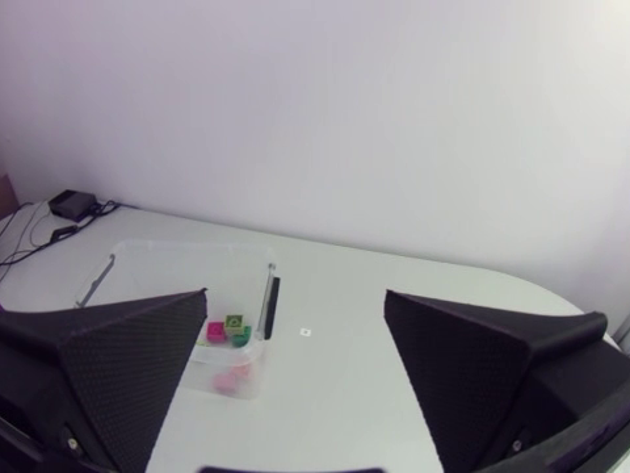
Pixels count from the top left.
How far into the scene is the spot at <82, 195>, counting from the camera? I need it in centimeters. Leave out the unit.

85.8

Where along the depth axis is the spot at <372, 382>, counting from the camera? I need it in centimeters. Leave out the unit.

43.1

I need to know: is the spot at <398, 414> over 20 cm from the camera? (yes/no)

Yes.

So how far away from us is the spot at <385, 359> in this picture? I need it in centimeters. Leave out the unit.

46.8

